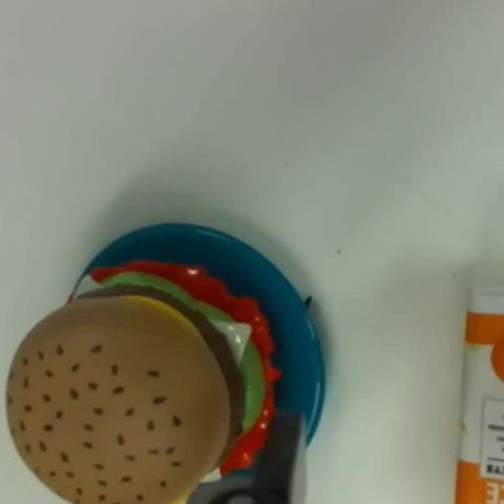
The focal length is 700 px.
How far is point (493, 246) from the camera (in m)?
0.21
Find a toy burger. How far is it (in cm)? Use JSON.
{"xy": [143, 370], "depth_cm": 18.2}
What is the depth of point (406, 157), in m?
0.21
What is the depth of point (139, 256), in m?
0.23
